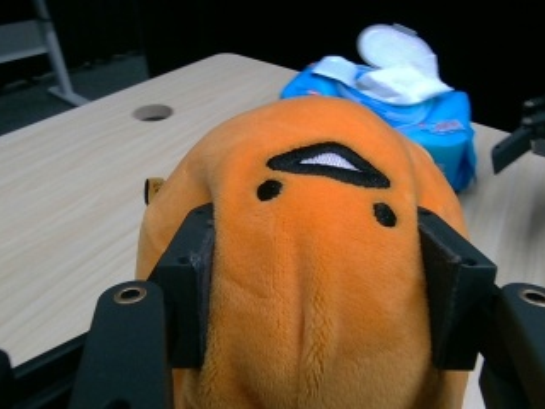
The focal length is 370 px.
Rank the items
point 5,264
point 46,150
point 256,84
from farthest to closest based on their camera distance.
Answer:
point 256,84
point 46,150
point 5,264

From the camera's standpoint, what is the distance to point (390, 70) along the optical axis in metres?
0.39

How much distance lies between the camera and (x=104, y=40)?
6.505 ft

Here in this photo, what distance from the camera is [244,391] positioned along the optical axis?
7.4 centimetres

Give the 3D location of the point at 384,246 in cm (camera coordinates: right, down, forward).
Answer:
(2.4, 0.9, 7.8)

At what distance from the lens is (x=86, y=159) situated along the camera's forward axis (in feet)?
1.26

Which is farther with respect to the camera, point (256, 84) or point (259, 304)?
point (256, 84)

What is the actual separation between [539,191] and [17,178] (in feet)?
1.72

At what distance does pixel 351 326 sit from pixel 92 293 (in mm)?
237

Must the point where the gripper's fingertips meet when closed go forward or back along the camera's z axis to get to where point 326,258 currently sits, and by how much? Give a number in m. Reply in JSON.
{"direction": "back", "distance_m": 0.039}

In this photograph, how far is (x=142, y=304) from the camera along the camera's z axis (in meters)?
0.06

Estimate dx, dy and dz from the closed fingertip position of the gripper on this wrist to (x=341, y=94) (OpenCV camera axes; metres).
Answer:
(0.059, -0.118, 0.258)

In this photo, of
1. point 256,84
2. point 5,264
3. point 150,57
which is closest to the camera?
point 5,264

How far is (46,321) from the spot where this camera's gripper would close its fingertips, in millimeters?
215

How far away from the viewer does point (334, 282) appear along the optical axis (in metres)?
0.07

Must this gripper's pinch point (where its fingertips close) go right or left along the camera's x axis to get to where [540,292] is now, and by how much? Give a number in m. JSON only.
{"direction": "right", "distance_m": 0.038}

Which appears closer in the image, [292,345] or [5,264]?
[292,345]

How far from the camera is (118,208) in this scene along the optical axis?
32.9cm

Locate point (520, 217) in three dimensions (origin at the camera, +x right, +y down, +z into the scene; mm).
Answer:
(235, 12, 346)

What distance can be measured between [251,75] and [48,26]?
1666 mm

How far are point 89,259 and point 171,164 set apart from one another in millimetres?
137

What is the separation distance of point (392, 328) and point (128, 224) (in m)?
0.28

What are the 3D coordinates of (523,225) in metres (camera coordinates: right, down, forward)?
(0.232, 0.020, 0.336)

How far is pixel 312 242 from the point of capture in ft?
0.25

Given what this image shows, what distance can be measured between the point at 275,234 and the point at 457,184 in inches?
13.23

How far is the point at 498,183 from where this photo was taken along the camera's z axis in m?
0.39

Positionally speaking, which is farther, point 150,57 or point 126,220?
point 150,57
